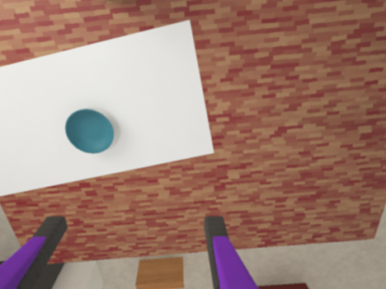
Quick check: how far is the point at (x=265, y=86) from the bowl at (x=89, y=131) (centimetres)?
39.0 centimeters

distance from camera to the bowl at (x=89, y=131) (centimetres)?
46.7 centimeters

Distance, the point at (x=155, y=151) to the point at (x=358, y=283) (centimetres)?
252.3 centimeters

